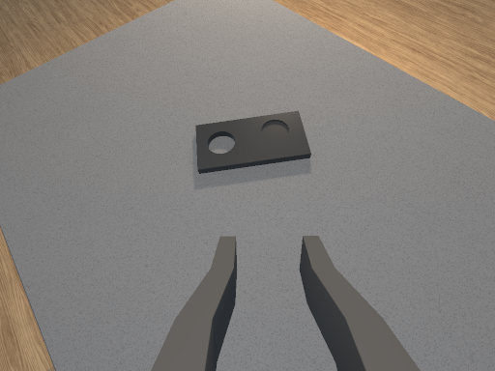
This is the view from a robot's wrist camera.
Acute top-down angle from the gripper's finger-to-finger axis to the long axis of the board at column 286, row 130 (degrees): 7°
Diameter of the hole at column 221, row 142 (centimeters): 3.9 cm
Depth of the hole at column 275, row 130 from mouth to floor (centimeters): 0.3 cm
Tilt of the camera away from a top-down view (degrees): 29°
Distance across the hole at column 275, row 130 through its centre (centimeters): 3.9 cm
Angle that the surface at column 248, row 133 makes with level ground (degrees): 0°
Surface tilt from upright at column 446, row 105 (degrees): 90°
